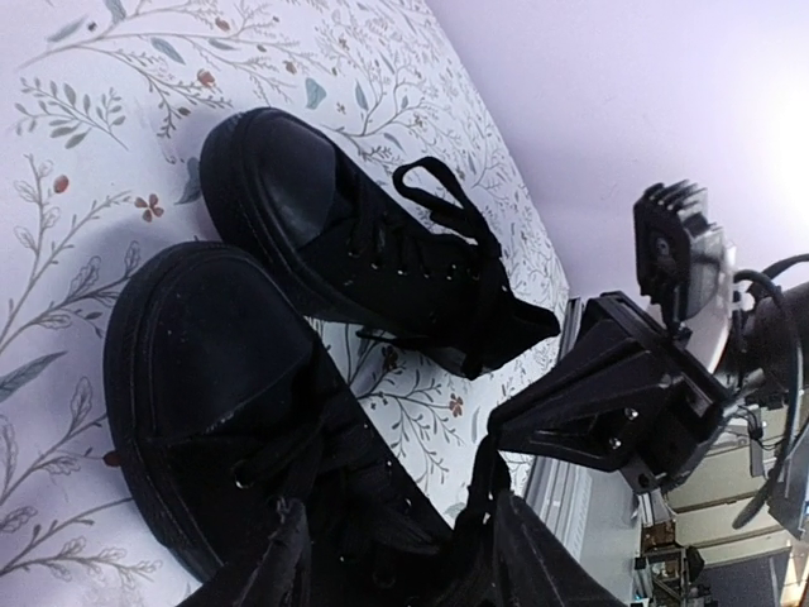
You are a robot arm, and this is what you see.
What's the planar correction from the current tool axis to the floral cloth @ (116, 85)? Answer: 4.9 in left, then 4.3 in up
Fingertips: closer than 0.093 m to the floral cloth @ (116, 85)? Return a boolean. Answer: false
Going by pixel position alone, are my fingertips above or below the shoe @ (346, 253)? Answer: below
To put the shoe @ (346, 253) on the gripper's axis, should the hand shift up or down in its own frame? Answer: up
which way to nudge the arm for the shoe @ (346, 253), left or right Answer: left
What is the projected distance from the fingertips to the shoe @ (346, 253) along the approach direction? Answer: 4.2 in
